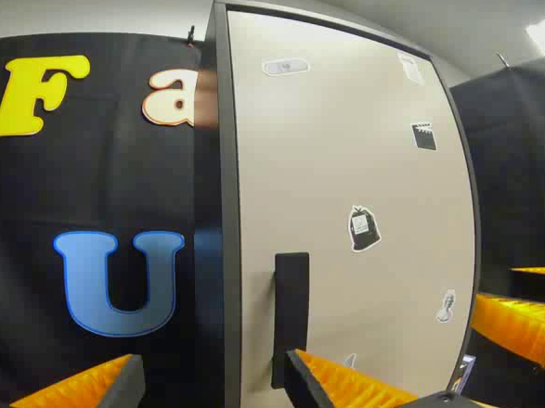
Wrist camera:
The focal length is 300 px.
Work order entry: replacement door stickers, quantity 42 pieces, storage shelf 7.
Tell me how far into the scene the surface at (x=315, y=2) sits, measured from the camera.
Answer:
1.163 meters.
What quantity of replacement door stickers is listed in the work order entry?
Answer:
42 pieces
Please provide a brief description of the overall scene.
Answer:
A pale cabinet or appliance door with a dark frame, a black vertical handle and several small stickers stands in front of black curtains. Large colorful letters are displayed on the dark backdrop to the left. Parts of a gripper with orange, ridged pads are visible along the lower and right edges.
Please estimate how far the surface at (x=217, y=96) lies from the vertical handle near (x=291, y=314).
Answer:
0.250 meters.
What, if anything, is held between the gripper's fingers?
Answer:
Nothing visible
Of the surface at (x=408, y=398) and the surface at (x=404, y=192), which lies nearer to the camera?
Answer:
The surface at (x=408, y=398).
delta depth the surface at (x=217, y=96) vs the vertical handle near (x=291, y=314)?
Answer:
0.052 meters.
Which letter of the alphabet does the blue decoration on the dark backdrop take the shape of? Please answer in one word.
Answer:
U
